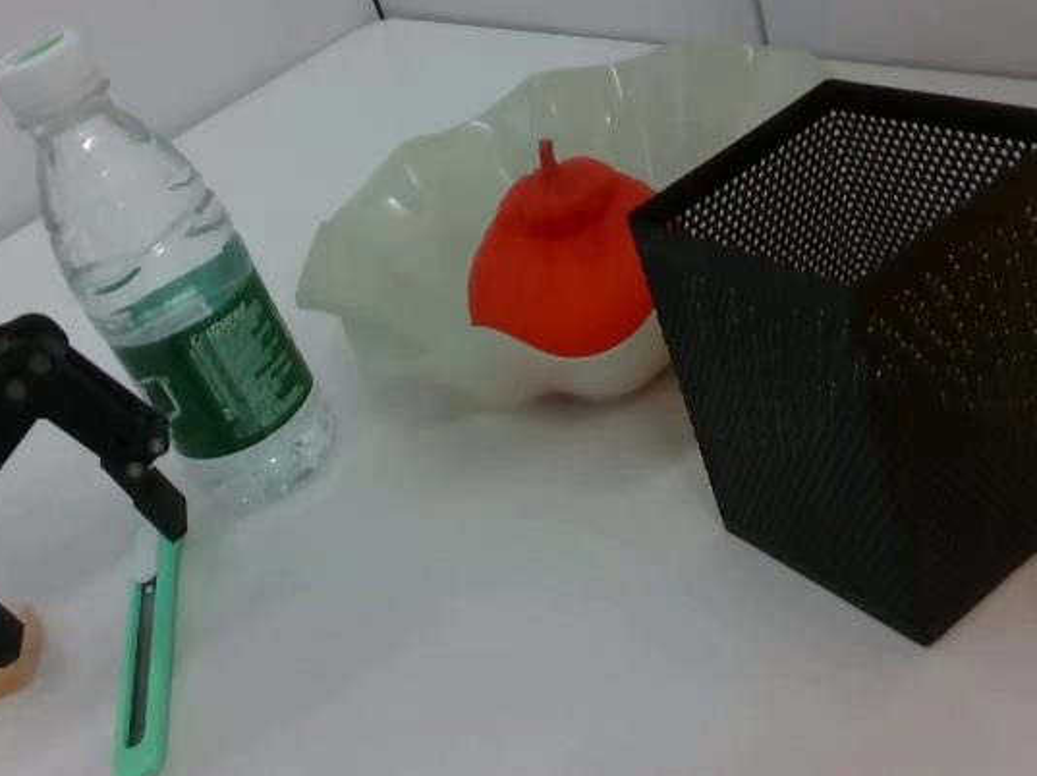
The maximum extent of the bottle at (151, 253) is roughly 7.0 in.
